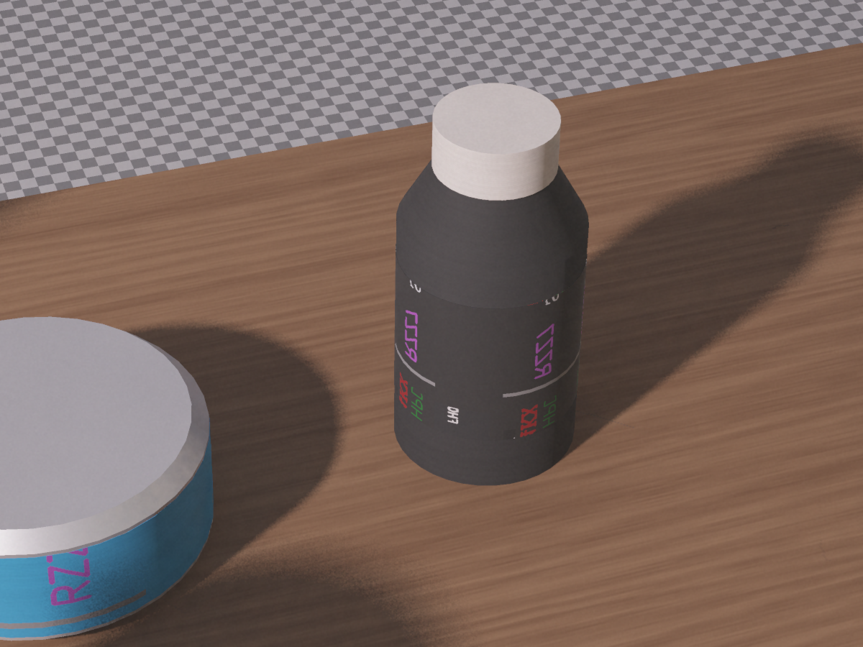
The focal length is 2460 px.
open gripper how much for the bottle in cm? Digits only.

4.5

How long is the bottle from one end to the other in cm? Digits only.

10.2

